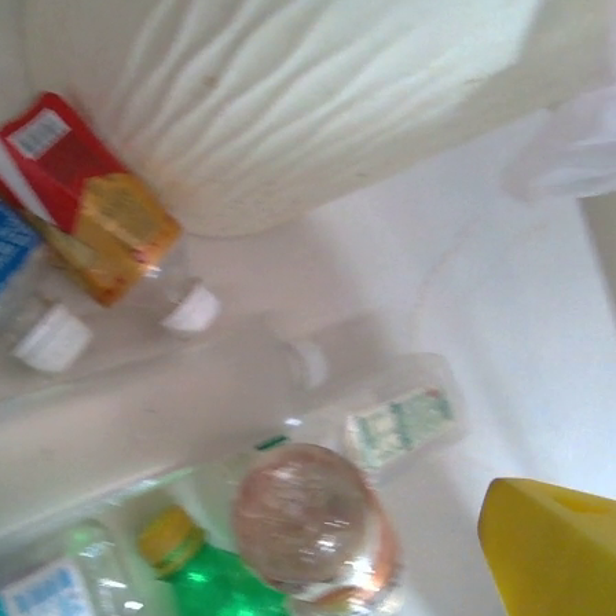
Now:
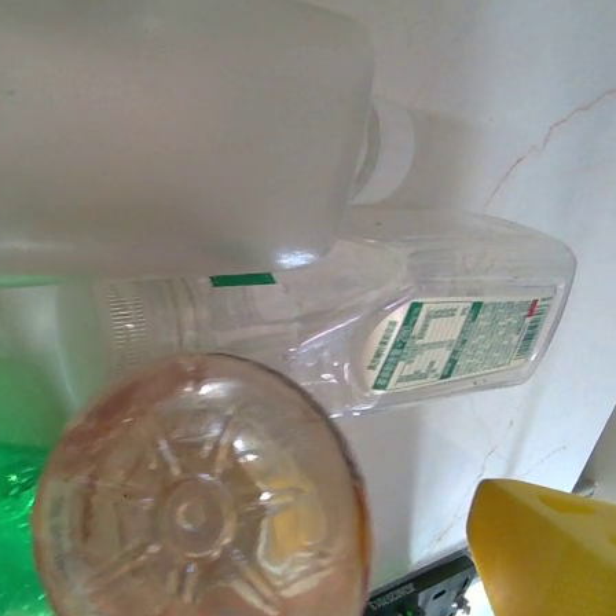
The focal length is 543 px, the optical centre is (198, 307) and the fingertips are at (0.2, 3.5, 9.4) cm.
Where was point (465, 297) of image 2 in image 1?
[384, 404]
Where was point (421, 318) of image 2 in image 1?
[366, 423]
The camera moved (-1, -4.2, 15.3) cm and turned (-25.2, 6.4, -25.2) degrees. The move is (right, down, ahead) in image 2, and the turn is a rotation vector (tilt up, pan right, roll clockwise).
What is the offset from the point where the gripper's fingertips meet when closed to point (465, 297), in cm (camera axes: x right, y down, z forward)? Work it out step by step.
In image 1: (384, 404)
Lens distortion: small
Without the rotation = (384, 404) rotated by (25.2, -6.4, 25.2) degrees = (313, 225)
Shift in x = 313 - 465 = -152 px
Pixels from centre = 313 - 198 = 115 px
Depth = (focal length · move right - pixels from centre · move ahead) / shift = (543 · (-1) - 115 · 15.3) / (-152) = (-543 - 1759.5) / (-152) = -2302.5 / (-152) = 15.1 cm
Right of the camera = (x - centre x) · depth / focal length = (465 - 198) · 15.1 / 543 = 7.4 cm
Down from the camera = (y - centre y) · depth / focal length = (297 - 307) · 15.1 / 543 = -0.3 cm
From the fingertips = (right, down, depth) - fingertips = (7.4, -0.3, 15.1) - (0.2, 3.5, 9.4) = (7.2, -3.8, 5.7) cm
If I closed now, would that point be between the fingertips? no
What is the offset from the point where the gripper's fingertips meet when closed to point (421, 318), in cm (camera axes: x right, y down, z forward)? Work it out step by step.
In image 1: (366, 423)
Lens distortion: small
Without the rotation = (366, 423) rotated by (25.2, -6.4, 25.2) degrees = (289, 233)
Shift in x = 289 - 421 = -132 px
Pixels from centre = 289 - 198 = 91 px
Depth = (focal length · move right - pixels from centre · move ahead) / shift = (543 · (-1) - 91 · 15.3) / (-132) = (-543 - 1392.3) / (-132) = -1935.3 / (-132) = 14.7 cm
Right of the camera = (x - centre x) · depth / focal length = (421 - 198) · 14.7 / 543 = 6.0 cm
Down from the camera = (y - centre y) · depth / focal length = (318 - 307) · 14.7 / 543 = 0.3 cm
From the fingertips = (right, down, depth) - fingertips = (6.0, 0.3, 14.7) - (0.2, 3.5, 9.4) = (5.8, -3.2, 5.3) cm
If I closed now, would that point be between the fingertips? no
